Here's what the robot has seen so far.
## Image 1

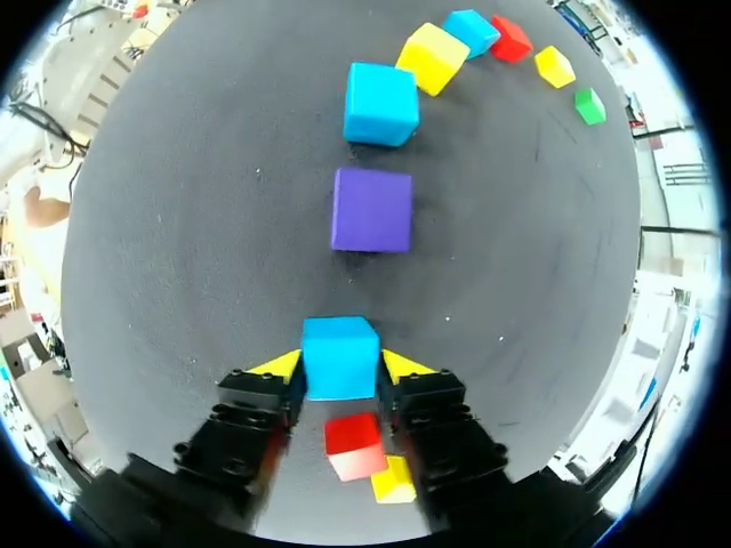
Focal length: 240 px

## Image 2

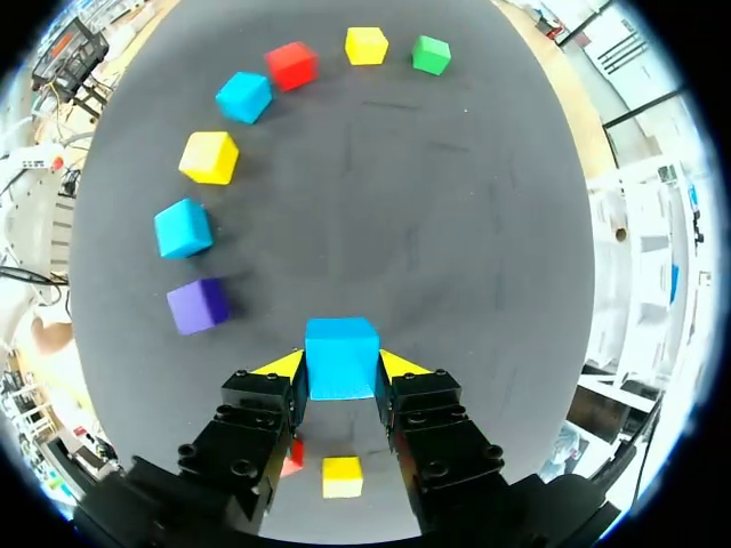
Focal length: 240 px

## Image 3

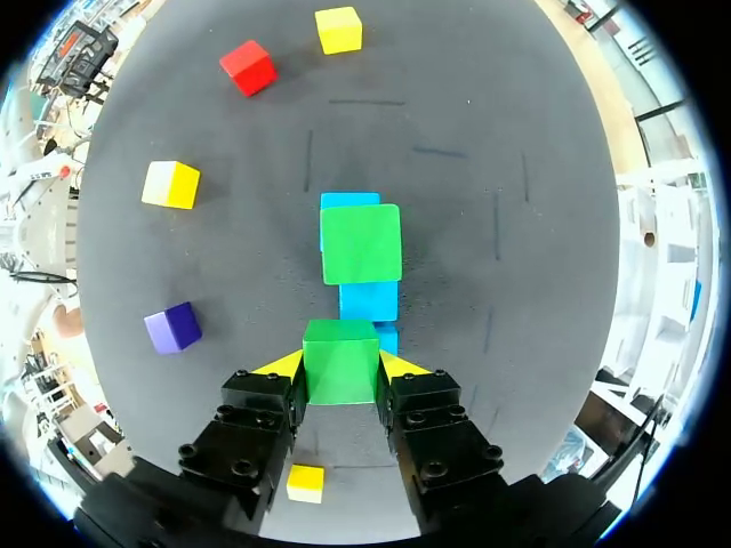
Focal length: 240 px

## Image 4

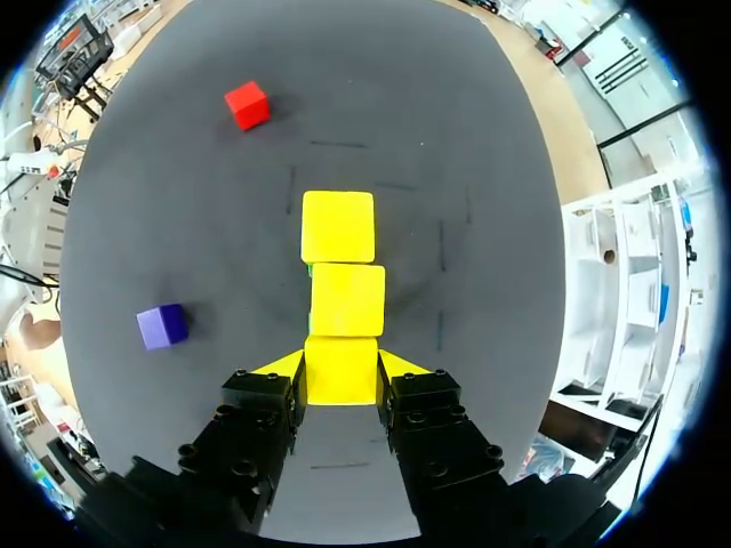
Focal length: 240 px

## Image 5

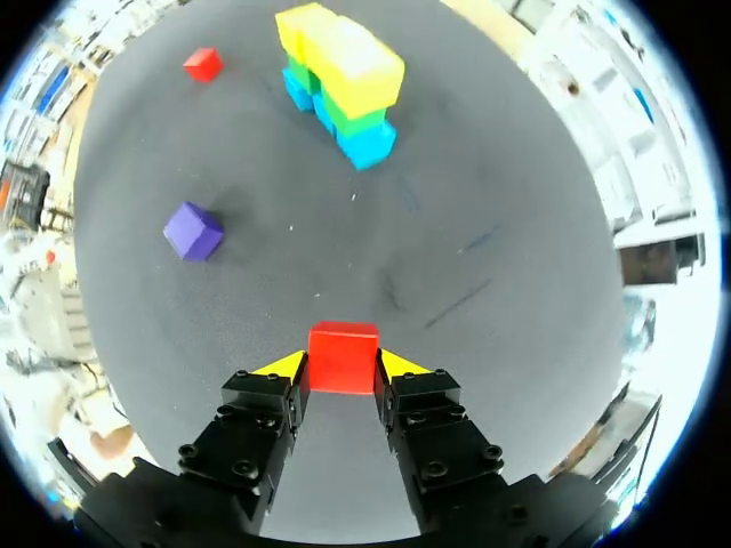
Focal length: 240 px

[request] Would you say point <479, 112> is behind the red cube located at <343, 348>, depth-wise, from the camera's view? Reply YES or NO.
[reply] YES
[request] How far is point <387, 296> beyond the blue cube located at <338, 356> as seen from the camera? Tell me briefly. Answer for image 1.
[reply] 31 millimeters more distance.
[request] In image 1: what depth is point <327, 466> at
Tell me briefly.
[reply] I'd say 130 millimeters.
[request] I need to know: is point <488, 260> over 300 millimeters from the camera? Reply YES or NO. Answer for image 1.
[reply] NO
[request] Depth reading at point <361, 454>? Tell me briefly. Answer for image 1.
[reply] It's 96 millimeters away.
